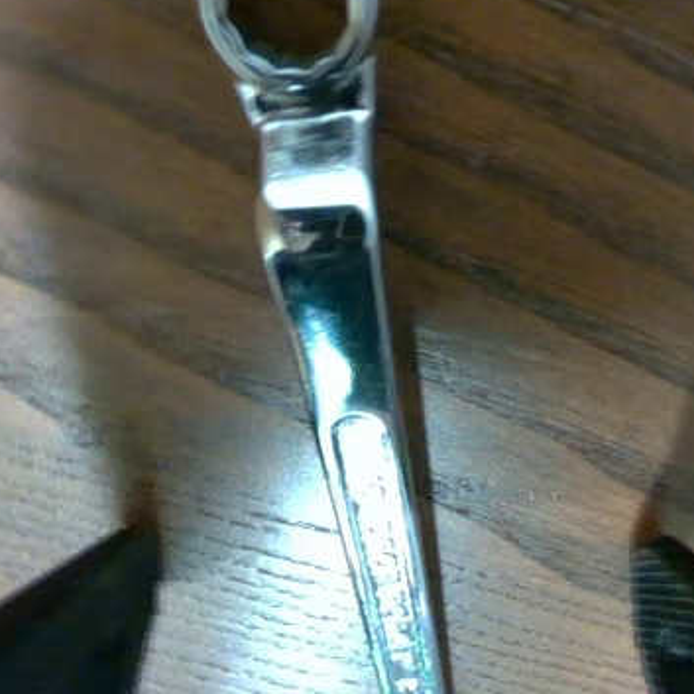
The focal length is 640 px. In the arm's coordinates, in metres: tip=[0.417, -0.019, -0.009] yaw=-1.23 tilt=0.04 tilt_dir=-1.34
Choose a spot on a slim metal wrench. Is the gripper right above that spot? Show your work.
Slim metal wrench: pixel (307, 103)
Going straight down, the gripper lands at: (391, 567)
Error right in the picture ≈ -0.008 m
Error up in the picture ≈ 0.067 m
Picture right, in the arm's axes = (cos(yaw), sin(yaw)) = (cos(-1.23), sin(-1.23)) = (0.334, -0.942)
Picture up, in the arm's axes = (-sin(yaw), cos(yaw)) = (0.942, 0.334)
Move = error right × picture right + error up × picture up = -0.008 × (0.334, -0.942) + 0.067 × (0.942, 0.334) = (0.060, 0.030) m
New position = tip + move = (0.417, -0.019) + (0.060, 0.030) = (0.477, 0.011) m
Length of the move = √(0.060² + 0.030²) = 0.067 m
Lined up (within 0.02 m)? 0.067 ≥ 0.02, so no
